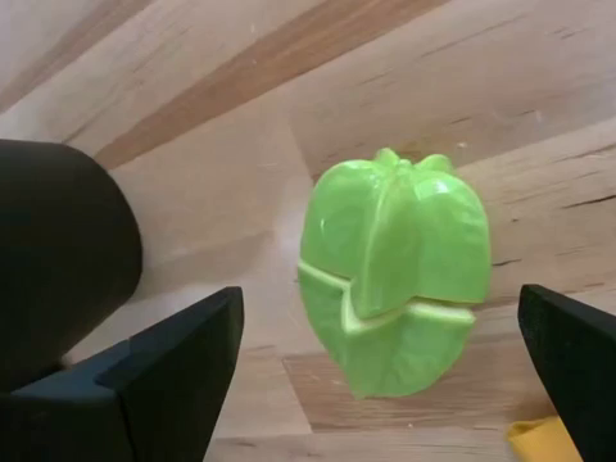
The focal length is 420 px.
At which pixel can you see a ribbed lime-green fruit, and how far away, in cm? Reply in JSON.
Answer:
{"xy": [395, 289], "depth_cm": 10.1}

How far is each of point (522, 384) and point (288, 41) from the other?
0.137 m

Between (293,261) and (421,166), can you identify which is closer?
(421,166)

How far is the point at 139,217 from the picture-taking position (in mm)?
185

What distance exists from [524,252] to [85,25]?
0.586 ft

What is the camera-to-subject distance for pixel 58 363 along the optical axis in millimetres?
241

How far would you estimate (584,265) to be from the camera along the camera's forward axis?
0.115m

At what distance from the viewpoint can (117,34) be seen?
0.527ft

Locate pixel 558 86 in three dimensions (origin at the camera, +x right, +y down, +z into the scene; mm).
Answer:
(67, -39, 105)

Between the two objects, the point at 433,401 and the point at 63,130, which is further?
the point at 63,130

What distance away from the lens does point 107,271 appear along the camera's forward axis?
172 mm

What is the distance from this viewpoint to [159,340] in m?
0.077

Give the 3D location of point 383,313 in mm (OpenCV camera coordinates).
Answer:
(19, 21, 103)

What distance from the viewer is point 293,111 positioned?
140 millimetres

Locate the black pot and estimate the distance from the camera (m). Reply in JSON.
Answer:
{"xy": [18, 243], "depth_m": 0.137}

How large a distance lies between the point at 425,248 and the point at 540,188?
46 millimetres

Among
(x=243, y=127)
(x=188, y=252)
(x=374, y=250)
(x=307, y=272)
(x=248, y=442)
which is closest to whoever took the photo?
(x=374, y=250)

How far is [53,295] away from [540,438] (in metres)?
0.167

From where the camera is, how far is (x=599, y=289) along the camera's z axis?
11.5 centimetres
